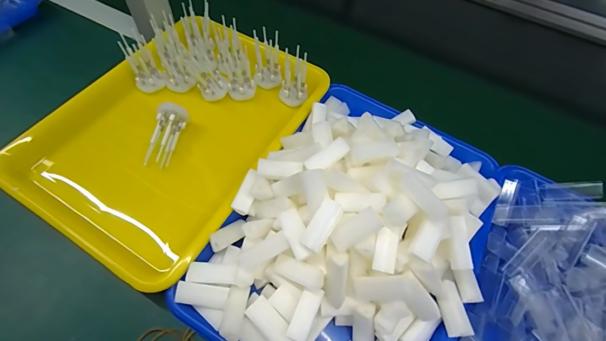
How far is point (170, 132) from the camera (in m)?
0.362
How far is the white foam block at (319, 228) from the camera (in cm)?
27.1
